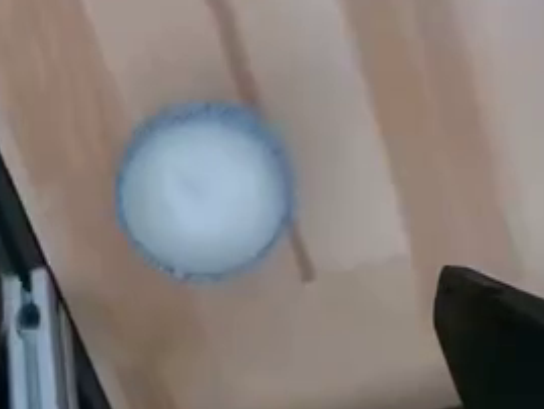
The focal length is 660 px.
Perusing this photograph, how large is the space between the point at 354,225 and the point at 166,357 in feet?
0.33

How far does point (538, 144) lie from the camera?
262mm

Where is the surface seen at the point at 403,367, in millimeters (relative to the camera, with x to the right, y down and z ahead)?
(53, 68, 291)

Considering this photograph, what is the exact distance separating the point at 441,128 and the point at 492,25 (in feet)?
0.13

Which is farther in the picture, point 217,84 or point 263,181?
point 217,84

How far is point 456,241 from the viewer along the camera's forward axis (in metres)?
0.27

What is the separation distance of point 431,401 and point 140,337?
127 millimetres

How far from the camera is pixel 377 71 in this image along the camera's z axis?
25.1 cm

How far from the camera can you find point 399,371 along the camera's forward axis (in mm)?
292

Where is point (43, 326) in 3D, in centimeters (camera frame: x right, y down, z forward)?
(-9.4, 5.1, 25.9)

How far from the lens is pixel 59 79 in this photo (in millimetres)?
248

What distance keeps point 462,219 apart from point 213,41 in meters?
0.12

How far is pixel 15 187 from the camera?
10.41 inches

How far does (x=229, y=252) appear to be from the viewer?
0.23 metres

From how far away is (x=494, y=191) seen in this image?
0.27 meters

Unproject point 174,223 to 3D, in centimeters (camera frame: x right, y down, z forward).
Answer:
(-3.4, 0.7, 22.7)

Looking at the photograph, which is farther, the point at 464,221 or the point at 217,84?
the point at 464,221

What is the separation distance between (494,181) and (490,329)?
0.18 metres

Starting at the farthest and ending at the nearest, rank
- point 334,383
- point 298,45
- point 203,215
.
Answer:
point 334,383, point 298,45, point 203,215

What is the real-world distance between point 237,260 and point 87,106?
0.285ft

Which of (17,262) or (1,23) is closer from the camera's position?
(1,23)

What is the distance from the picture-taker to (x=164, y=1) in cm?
24.0

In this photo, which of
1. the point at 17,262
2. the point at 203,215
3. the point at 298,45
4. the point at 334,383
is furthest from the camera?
the point at 334,383
